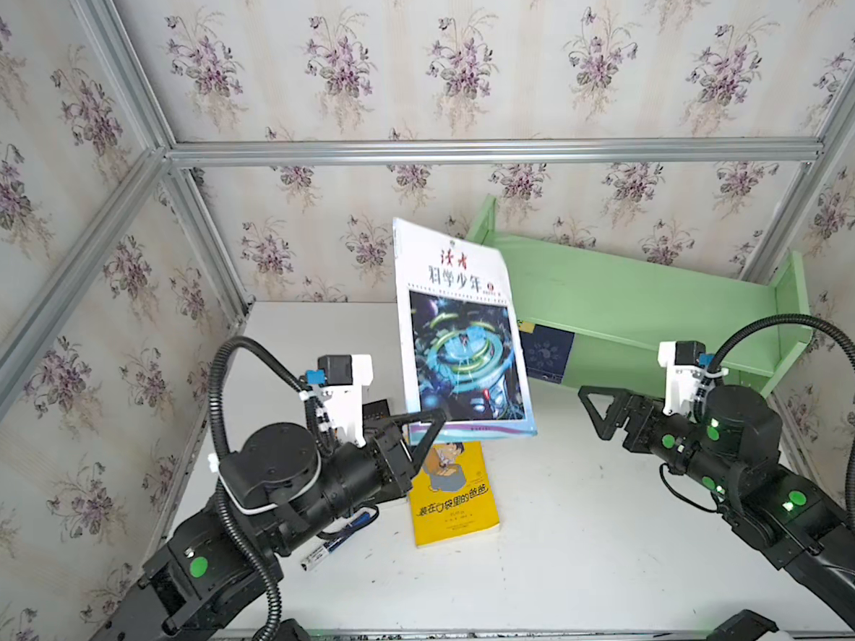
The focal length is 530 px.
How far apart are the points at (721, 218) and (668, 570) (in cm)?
73.6
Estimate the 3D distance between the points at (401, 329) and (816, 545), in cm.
45.2
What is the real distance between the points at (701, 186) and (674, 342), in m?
0.601
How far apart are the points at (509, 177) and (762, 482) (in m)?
0.766
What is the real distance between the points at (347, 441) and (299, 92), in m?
0.735
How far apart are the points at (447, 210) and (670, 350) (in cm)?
64.6
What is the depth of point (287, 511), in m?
0.422
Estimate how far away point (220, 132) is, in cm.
100.8
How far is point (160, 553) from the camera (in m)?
0.428
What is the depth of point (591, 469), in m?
0.965
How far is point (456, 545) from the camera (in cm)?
87.4
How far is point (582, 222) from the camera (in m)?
1.150
